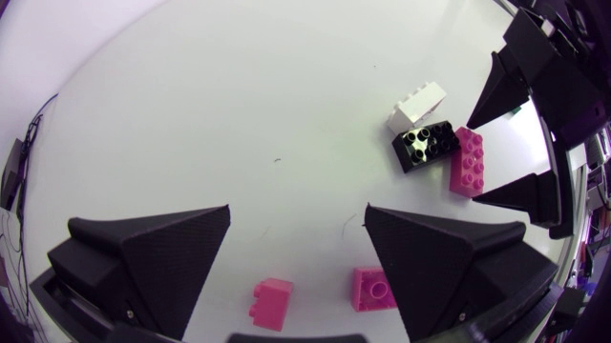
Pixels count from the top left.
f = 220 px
Query: which one is more distant the spot at pixel [225, 177] or the spot at pixel [219, 82]
Result: The spot at pixel [219, 82]
Query: How far do you reckon the spot at pixel [321, 190] is from the spot at pixel [225, 177]? [m]
Result: 0.081m
Query: How far into the scene is the spot at pixel [254, 193], counting from the camera? [m]
Result: 0.173m
Query: Give me the range from the camera to the spot at pixel [387, 200]. [m]
Result: 0.166m
Query: If you measured straight from the spot at pixel [219, 82] to the spot at pixel [387, 200] with a ruler, what would you get? [m]
Result: 0.207m
Query: what's the real distance the spot at pixel [319, 301] to the spot at pixel [187, 283]
[m]
Result: 0.114m
Query: how far away is the spot at pixel [187, 283] from the camera in this shot
[m]
Result: 0.064m
Query: Is the separation between the spot at pixel [321, 190] and the camera under 0.29m? (Y/N)
Result: Y
